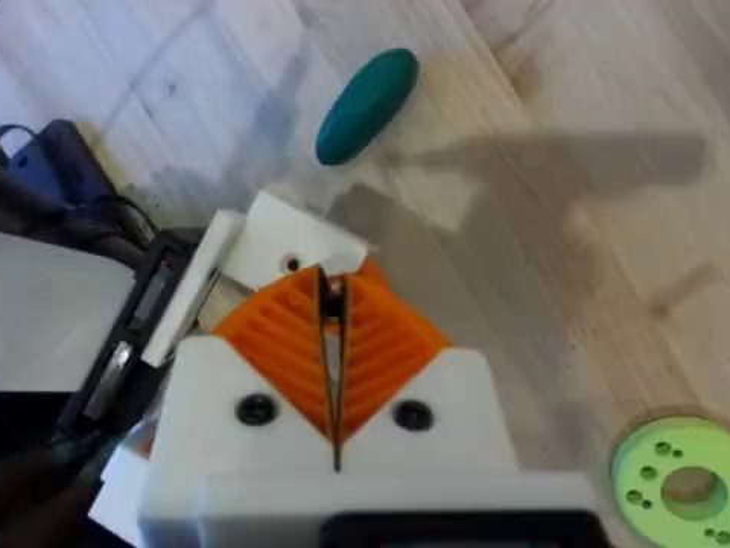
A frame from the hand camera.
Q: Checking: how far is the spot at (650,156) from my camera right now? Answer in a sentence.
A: The spot at (650,156) sits about 35.6 centimetres away.
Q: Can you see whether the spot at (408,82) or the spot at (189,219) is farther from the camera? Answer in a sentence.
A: It would be the spot at (189,219).
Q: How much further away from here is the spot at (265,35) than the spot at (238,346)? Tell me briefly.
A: About 22.2 centimetres further away.
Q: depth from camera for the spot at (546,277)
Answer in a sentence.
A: The spot at (546,277) sits about 38.0 centimetres away.
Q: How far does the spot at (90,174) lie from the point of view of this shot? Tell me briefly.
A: Looks like 41.5 centimetres.
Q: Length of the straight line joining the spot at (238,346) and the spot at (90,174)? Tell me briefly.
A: Approximately 32.3 centimetres.
